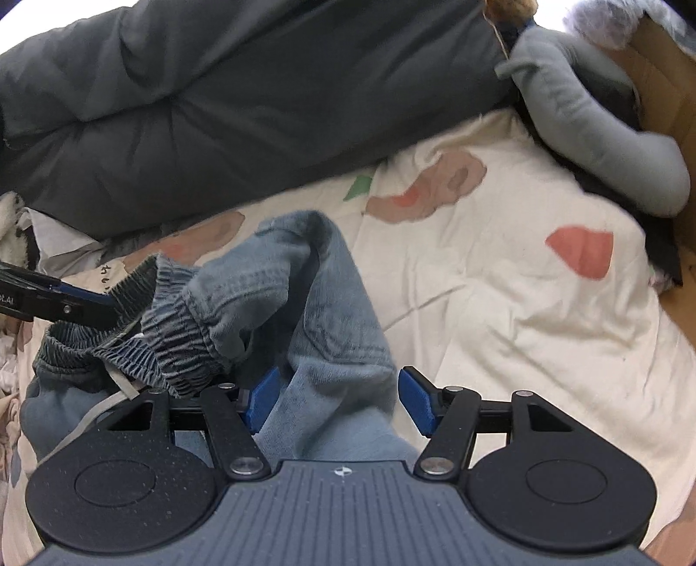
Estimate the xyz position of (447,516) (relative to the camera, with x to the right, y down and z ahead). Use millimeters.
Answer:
(16, 34, 39)

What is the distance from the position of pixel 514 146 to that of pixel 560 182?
7.2cm

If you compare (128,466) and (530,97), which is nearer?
(128,466)

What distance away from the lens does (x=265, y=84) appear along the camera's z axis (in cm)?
30.2

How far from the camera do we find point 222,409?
0.237ft

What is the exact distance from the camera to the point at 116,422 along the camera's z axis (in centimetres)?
6.1

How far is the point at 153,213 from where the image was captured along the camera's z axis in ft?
1.242

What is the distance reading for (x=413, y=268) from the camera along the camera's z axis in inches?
10.08

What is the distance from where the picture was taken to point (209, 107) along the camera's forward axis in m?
0.310

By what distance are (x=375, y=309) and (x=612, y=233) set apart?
22.4 cm

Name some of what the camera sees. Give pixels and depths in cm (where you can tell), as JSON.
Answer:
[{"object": "dark grey duvet", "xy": [261, 113], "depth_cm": 32.4}, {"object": "grey plush toy", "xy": [609, 131]}]

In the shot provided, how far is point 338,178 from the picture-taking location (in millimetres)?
359

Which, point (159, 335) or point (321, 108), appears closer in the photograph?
point (159, 335)

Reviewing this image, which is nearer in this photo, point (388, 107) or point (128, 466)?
point (128, 466)

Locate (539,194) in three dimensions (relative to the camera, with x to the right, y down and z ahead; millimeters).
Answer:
(175, -93, 244)

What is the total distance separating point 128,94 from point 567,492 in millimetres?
481

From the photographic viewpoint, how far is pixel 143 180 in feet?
1.121

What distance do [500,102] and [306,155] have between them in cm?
24.9
